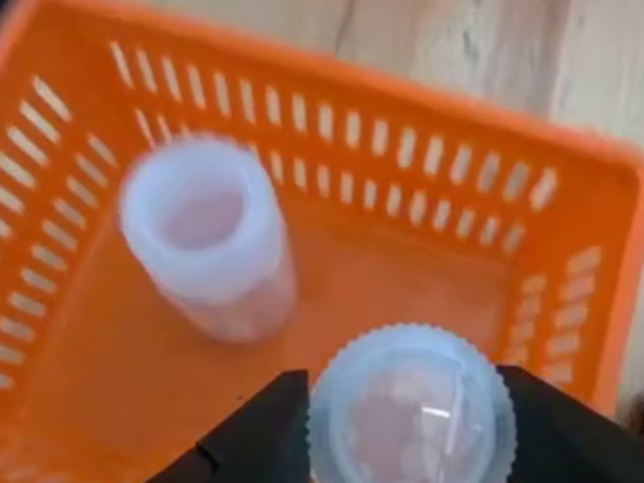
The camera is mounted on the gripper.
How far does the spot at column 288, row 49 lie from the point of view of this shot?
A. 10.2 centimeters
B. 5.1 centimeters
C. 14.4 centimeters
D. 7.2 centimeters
C
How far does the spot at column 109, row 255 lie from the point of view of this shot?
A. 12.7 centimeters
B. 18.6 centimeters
B
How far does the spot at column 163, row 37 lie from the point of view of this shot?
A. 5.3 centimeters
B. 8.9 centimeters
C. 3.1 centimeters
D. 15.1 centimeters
D
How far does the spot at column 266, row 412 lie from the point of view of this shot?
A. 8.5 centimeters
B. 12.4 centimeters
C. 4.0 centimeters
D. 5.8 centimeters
A
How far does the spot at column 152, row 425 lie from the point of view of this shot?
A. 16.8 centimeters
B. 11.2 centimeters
A
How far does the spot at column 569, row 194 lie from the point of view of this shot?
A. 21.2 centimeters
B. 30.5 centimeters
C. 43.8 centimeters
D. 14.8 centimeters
D
